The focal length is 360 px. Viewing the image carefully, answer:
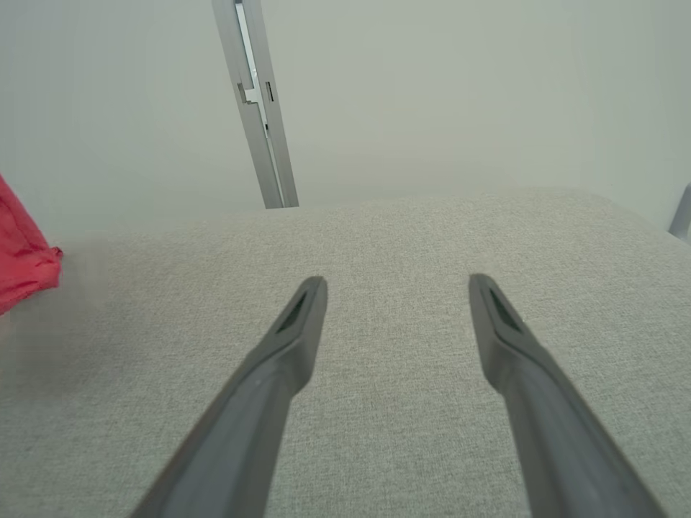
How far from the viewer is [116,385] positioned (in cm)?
25.2

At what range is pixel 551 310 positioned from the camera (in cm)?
26.3

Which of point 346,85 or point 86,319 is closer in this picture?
point 86,319

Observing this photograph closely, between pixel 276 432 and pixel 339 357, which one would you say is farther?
pixel 339 357

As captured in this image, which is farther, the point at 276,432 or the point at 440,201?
the point at 440,201

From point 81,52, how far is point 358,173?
554 millimetres

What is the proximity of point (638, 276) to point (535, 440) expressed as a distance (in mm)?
321

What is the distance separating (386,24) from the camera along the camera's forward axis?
2.075 ft

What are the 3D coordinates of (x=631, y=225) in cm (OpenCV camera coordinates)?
(32.8, -3.8, 37.1)

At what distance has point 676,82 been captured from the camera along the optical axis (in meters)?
0.65

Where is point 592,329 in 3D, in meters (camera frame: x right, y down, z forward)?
(0.182, 0.053, 0.243)

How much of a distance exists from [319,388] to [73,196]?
33.55 inches

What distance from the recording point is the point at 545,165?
752 mm

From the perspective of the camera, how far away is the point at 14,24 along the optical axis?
2.144 ft

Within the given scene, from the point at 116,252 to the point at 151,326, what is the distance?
0.17m

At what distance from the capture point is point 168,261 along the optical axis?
380mm

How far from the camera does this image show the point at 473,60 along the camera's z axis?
65.3cm

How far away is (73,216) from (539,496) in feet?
3.36

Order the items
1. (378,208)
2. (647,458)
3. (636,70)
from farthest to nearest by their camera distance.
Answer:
(636,70) > (378,208) > (647,458)

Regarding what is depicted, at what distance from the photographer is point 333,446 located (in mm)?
200

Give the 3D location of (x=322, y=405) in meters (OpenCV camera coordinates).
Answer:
(-0.013, 0.090, 0.221)

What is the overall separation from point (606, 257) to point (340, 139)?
0.56 m

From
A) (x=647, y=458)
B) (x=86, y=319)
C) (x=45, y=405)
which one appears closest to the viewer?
(x=647, y=458)
